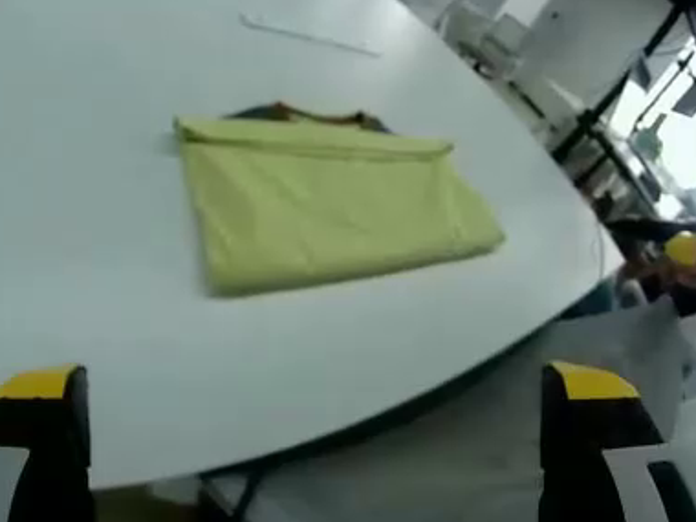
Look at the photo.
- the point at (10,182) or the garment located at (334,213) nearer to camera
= point at (10,182)
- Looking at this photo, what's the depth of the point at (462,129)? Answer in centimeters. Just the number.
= 65.9
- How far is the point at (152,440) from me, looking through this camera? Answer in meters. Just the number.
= 0.186
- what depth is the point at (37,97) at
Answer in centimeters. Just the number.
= 25.7
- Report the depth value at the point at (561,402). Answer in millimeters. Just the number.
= 93
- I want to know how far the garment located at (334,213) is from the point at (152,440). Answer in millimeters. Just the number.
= 243
